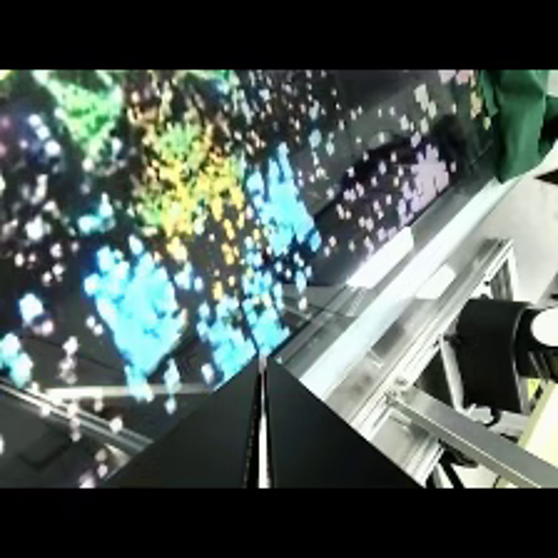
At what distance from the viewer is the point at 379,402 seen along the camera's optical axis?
632mm

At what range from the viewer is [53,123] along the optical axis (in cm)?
35.4

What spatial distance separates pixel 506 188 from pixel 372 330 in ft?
1.225

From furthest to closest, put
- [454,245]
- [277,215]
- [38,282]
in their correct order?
[454,245], [277,215], [38,282]

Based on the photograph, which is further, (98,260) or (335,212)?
(335,212)

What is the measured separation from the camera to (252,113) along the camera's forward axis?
474mm

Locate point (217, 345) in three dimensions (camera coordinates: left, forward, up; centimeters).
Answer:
(3.3, 47.3, -4.5)

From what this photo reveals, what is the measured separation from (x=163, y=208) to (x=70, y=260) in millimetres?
79

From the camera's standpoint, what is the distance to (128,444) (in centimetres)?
42.0

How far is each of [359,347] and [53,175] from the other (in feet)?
1.201

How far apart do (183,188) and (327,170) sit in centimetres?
17.2

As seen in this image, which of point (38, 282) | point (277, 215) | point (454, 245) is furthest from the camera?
point (454, 245)

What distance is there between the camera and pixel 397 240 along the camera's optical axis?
65.2 cm

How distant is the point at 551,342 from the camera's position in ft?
2.148

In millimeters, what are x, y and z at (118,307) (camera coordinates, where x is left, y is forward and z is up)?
(95, 402, -13)

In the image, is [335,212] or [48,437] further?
[335,212]

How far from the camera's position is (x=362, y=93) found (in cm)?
57.7

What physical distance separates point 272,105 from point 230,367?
217 millimetres

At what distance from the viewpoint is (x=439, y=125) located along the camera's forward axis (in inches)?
27.26

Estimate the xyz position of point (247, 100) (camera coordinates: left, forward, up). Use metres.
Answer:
(0.010, 0.468, 0.147)

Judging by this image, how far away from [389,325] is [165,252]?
1.034ft

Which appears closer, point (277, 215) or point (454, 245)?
point (277, 215)

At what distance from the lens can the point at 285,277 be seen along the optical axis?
20.61 inches
